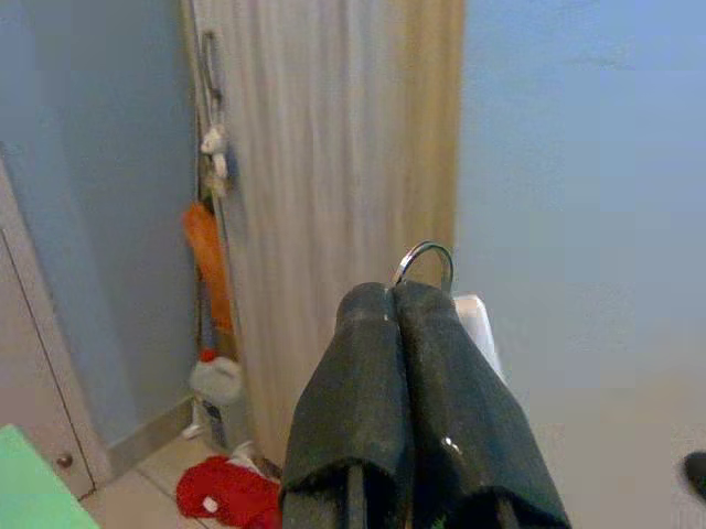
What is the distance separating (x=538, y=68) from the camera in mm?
320

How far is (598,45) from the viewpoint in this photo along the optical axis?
0.962 feet

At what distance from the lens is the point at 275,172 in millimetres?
721

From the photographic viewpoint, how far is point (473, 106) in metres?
0.357

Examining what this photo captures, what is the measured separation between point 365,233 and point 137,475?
872 mm

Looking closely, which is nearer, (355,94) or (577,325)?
(577,325)

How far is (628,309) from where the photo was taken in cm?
33.6

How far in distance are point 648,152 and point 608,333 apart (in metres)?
0.140

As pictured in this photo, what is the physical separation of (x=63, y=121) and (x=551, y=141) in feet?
2.978

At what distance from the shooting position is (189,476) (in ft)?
3.366

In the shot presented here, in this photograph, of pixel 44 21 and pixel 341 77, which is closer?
pixel 341 77

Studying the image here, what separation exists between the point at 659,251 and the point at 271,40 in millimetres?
564

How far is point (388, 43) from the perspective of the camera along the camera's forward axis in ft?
1.787

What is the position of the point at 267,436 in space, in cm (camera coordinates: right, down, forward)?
(-18.9, 36.9, 97.2)

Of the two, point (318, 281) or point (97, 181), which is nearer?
point (318, 281)

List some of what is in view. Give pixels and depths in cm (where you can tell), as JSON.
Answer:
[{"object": "white tag", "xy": [480, 330]}, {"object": "metal key ring", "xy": [424, 262]}, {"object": "ribbed wooden panel", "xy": [330, 165], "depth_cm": 65.2}]

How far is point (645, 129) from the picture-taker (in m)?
0.293

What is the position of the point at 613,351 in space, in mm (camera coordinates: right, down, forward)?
(205, 67, 352)
